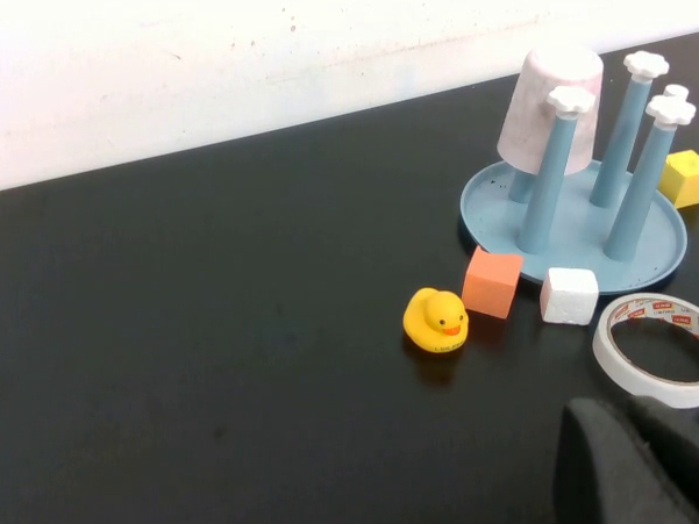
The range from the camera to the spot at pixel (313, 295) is 53.7 cm.
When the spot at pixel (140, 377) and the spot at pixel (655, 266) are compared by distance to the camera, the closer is the spot at pixel (140, 377).
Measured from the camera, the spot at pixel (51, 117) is 61.8 cm away.
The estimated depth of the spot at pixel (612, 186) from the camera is 62.4 cm.
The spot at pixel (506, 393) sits 47.2 cm from the camera.
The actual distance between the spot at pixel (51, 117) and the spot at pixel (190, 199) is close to 13.6 cm.
